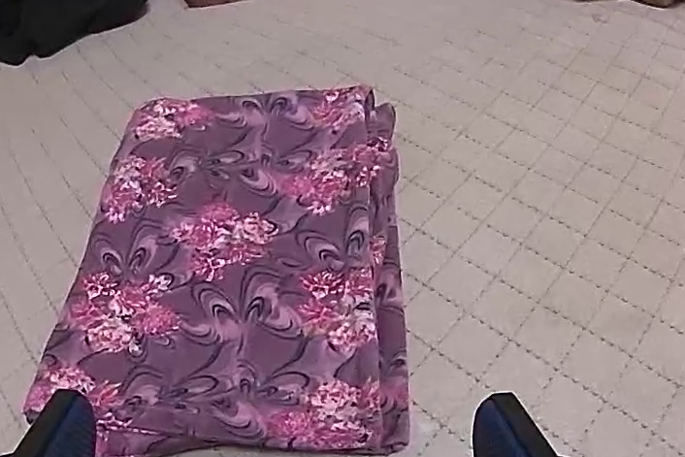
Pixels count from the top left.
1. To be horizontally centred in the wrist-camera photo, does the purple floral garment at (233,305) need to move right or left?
Right
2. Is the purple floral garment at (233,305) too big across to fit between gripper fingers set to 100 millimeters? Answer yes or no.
Yes
